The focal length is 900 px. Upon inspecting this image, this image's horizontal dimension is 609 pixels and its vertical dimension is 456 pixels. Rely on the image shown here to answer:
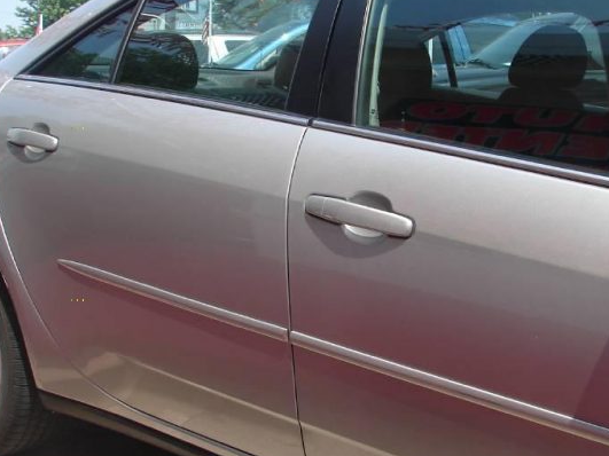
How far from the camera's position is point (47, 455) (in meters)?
3.22

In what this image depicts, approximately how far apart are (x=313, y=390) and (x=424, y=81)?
30.4 inches

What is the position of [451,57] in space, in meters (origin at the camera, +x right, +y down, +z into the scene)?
(0.36, -0.41, 2.21)

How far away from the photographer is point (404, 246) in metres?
1.88

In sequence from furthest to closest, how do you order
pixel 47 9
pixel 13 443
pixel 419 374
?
pixel 47 9 → pixel 13 443 → pixel 419 374

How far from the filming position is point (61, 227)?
2548 millimetres

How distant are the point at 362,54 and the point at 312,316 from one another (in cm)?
64

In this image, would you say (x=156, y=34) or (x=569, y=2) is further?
(x=156, y=34)

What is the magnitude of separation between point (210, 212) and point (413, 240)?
566 mm

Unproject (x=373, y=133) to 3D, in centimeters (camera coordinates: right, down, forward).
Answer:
(16, -21, 205)

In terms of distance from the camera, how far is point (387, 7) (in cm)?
219

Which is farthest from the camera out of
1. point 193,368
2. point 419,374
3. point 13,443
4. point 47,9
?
point 47,9

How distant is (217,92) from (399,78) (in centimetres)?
53

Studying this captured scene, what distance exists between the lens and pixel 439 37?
219 cm

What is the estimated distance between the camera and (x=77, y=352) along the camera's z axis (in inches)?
103

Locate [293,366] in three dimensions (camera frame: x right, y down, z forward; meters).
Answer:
(-0.03, 0.32, 2.08)

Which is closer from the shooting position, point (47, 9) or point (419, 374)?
point (419, 374)

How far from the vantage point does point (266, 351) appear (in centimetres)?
213

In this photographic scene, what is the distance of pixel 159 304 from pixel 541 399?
41.1 inches

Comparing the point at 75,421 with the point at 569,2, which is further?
the point at 75,421

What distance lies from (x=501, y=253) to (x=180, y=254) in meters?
0.86

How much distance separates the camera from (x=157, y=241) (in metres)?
2.32

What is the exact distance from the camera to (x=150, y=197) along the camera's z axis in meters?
2.33
